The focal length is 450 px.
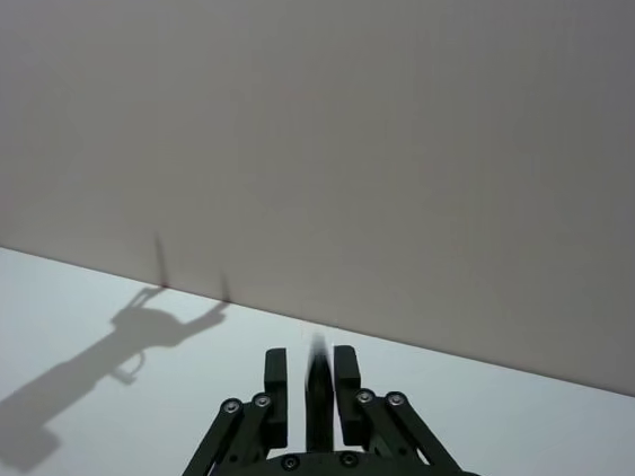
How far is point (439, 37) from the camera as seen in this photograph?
326 mm

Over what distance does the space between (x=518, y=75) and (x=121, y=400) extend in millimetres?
463

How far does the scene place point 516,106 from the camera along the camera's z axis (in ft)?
1.10

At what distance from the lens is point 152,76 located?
44.0 cm

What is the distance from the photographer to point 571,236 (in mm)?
374

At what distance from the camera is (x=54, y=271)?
2.052ft

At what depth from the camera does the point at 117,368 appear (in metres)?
0.48

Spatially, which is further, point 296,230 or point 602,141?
point 296,230

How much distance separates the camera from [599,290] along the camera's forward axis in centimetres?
38.3

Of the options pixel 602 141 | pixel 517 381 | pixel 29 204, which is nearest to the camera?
pixel 602 141

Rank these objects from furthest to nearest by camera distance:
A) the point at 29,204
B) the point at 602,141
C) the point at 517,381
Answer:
the point at 29,204 → the point at 517,381 → the point at 602,141

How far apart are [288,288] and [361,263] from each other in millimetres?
102

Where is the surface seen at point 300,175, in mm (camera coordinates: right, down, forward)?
(-17, -63, 445)

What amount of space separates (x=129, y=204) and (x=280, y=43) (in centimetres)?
29.8

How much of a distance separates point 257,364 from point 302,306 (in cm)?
8.9

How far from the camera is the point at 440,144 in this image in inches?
14.72

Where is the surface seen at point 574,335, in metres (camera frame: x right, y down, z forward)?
(0.235, 0.089, 0.410)

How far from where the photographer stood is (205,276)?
57.4cm

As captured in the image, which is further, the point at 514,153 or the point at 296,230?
the point at 296,230

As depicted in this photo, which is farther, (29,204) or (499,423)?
(29,204)

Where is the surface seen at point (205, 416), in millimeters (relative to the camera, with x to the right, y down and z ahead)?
(-108, 173, 426)

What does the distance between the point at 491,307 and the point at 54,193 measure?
0.57m

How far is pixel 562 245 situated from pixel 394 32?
22.6 cm
